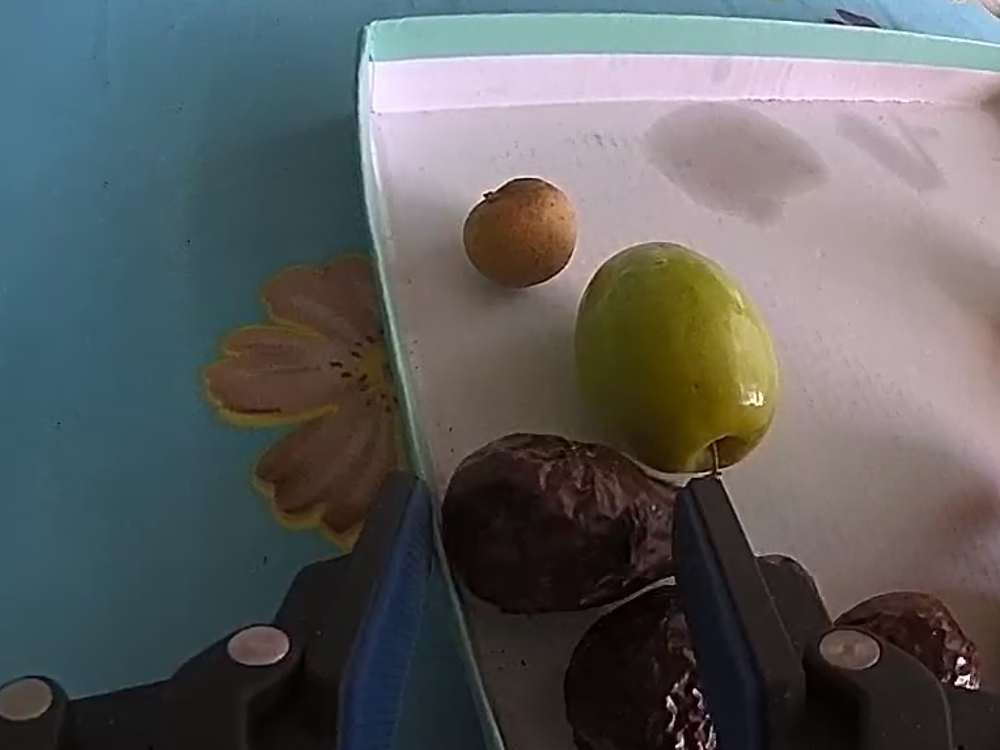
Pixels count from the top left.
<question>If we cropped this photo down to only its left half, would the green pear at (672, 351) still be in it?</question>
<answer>No</answer>
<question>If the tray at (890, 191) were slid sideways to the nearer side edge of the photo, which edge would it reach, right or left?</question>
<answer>Right</answer>
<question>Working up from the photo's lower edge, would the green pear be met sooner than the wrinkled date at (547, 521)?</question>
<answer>No</answer>
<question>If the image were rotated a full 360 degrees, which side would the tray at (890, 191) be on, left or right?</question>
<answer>Right</answer>
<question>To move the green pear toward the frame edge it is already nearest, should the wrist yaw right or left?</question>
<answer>Left</answer>
